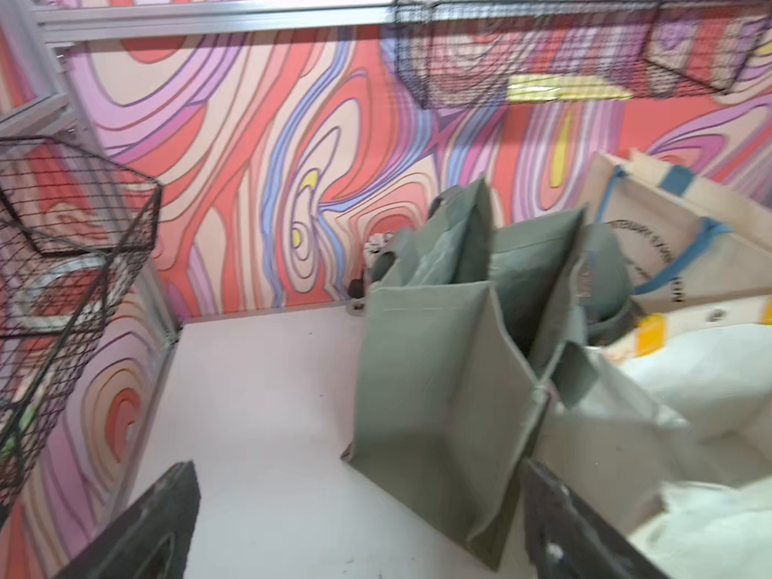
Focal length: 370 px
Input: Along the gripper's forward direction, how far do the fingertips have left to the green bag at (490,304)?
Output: 188 mm
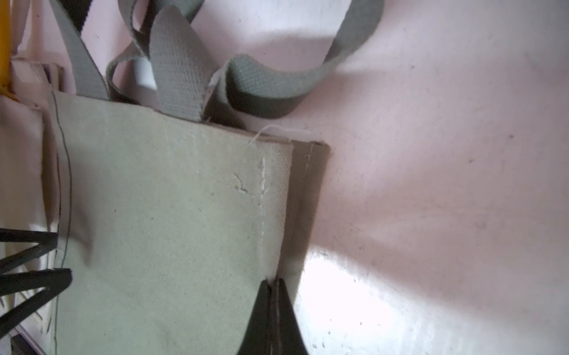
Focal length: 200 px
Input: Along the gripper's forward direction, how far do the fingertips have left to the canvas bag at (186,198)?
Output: 35 mm
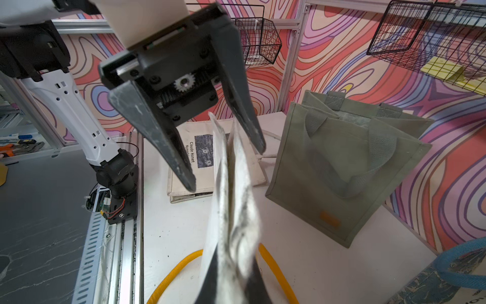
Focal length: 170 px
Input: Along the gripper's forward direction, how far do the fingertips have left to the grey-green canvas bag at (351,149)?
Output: 261 mm
